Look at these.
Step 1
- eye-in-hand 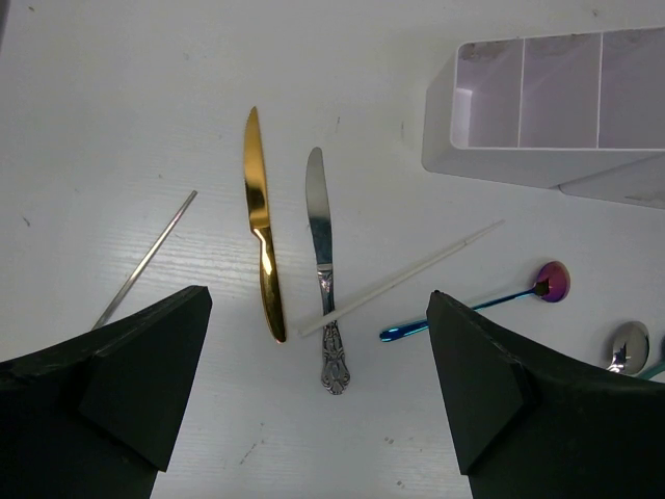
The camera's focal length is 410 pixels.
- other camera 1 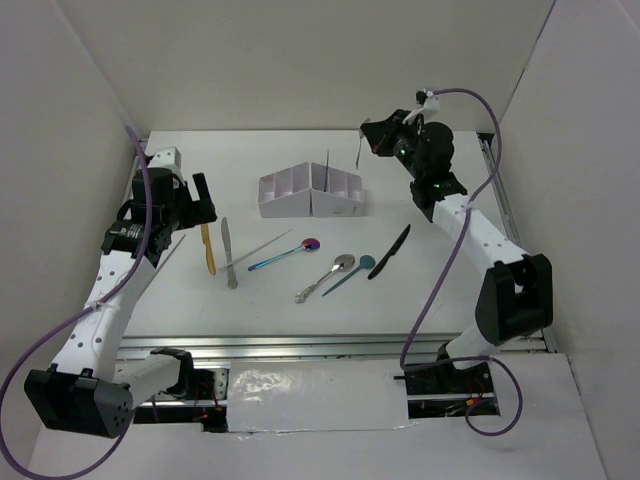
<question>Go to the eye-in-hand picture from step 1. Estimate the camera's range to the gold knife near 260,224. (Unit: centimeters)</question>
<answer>37.2</answer>
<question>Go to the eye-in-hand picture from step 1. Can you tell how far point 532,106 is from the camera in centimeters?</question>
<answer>34.4</answer>
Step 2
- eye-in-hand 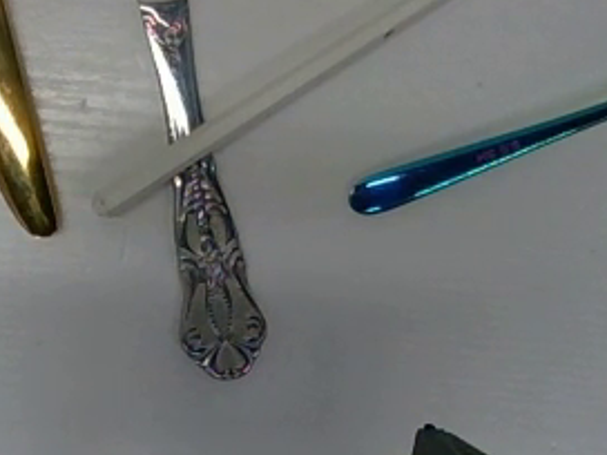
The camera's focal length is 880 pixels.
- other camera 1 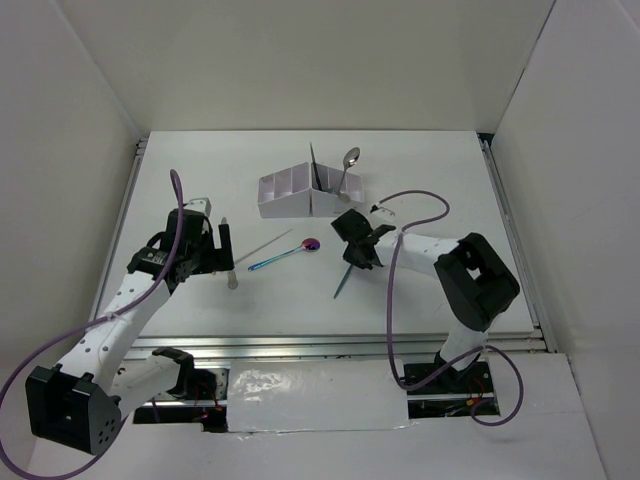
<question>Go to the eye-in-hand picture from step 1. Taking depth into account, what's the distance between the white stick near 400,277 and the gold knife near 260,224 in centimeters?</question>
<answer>14.0</answer>
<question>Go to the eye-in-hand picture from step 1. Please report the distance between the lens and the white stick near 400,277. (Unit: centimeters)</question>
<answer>38.8</answer>
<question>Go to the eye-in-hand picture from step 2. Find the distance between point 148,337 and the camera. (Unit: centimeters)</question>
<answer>26.3</answer>
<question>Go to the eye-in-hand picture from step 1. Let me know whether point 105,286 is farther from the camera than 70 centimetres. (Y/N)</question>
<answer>N</answer>
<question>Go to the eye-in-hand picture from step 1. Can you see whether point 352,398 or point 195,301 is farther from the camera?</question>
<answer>point 352,398</answer>
